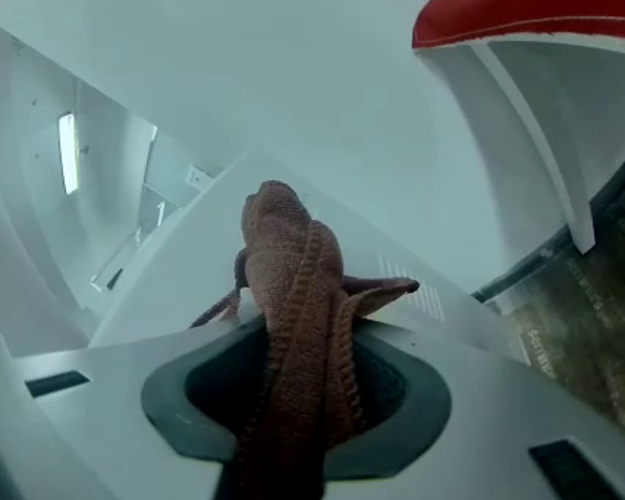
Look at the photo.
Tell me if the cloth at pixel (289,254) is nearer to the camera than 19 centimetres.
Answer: Yes.
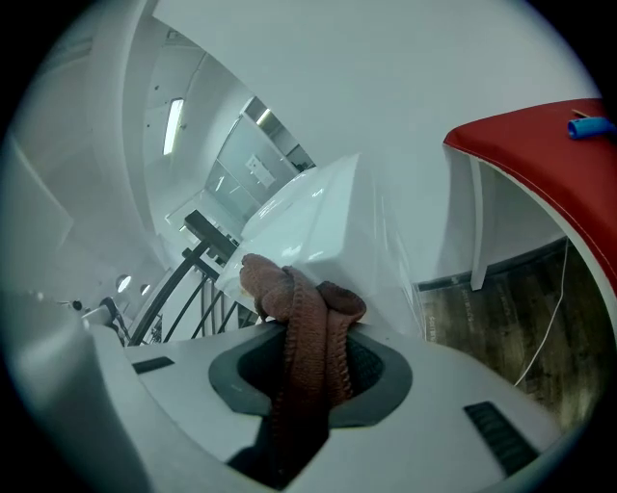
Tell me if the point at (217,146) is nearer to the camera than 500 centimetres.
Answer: Yes.
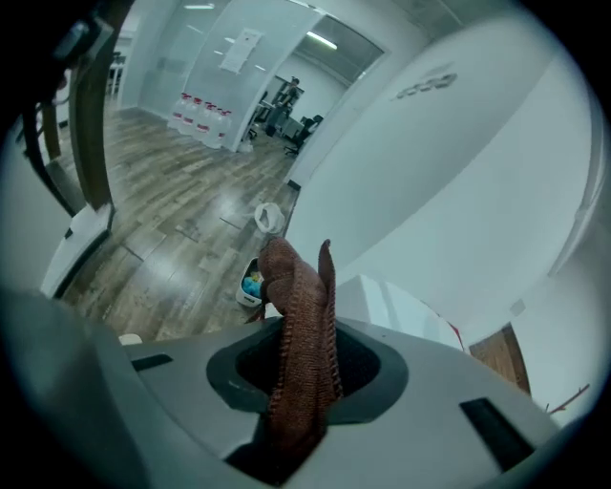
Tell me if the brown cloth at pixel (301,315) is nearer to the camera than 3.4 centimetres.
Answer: No.
